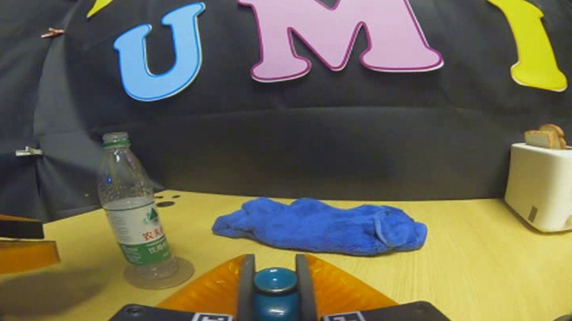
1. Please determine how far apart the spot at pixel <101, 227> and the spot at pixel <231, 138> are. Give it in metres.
~0.389 metres
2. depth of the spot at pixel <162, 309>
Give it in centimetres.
~6.0 centimetres
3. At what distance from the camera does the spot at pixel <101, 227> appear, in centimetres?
~38.9 centimetres
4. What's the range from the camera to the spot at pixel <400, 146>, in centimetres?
~43.3 centimetres
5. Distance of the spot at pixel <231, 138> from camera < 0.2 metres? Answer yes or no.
no
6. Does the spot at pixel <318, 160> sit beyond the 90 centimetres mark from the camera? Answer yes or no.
no
